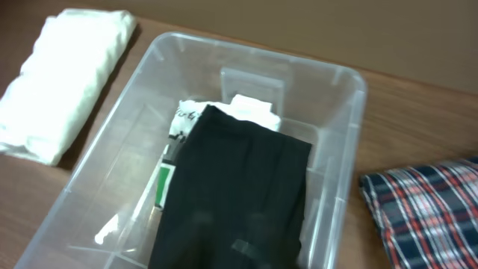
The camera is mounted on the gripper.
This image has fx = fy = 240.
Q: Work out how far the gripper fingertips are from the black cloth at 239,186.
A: 19.2 centimeters.
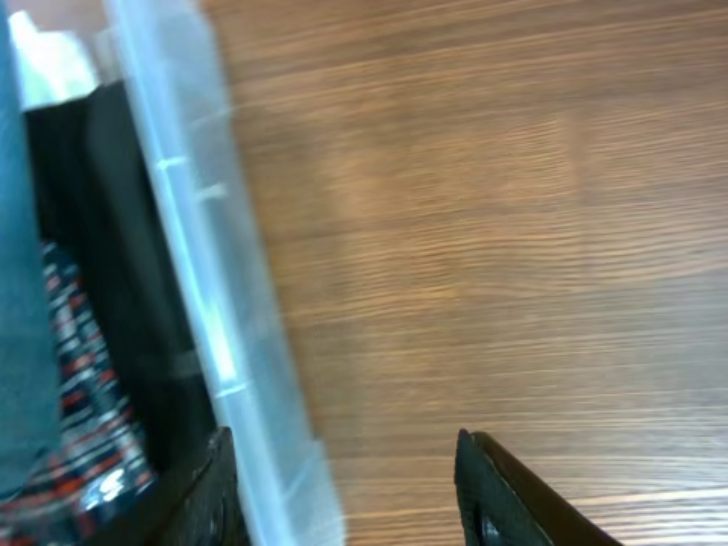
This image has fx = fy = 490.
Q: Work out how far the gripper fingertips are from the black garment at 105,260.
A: 20.0 centimeters.
